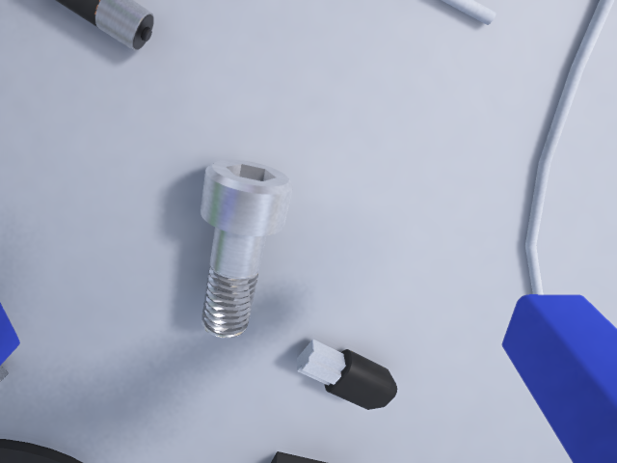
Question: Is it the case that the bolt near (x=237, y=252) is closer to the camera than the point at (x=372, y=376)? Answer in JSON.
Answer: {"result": true}

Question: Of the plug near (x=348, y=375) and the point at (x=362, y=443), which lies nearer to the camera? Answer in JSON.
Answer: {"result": "plug near (x=348, y=375)"}

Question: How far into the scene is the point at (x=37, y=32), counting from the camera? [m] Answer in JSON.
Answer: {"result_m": 0.098}

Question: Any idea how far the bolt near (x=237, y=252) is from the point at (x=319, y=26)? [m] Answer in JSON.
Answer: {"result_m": 0.066}

